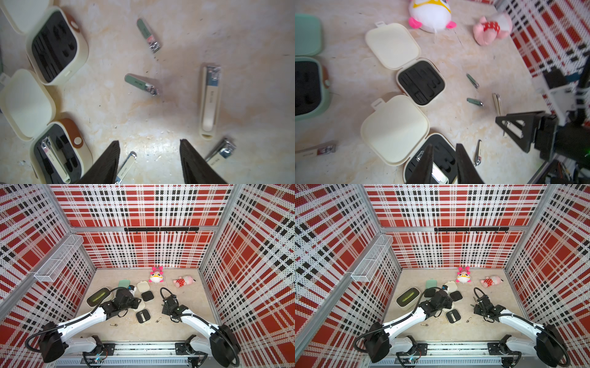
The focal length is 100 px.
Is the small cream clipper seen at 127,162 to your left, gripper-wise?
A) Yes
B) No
A
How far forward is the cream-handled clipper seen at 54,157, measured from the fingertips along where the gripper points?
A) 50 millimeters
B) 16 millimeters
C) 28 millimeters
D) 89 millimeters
A
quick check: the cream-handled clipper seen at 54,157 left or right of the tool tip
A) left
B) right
A
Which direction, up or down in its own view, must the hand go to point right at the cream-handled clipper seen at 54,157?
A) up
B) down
B
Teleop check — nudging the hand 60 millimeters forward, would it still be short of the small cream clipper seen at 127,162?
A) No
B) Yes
A
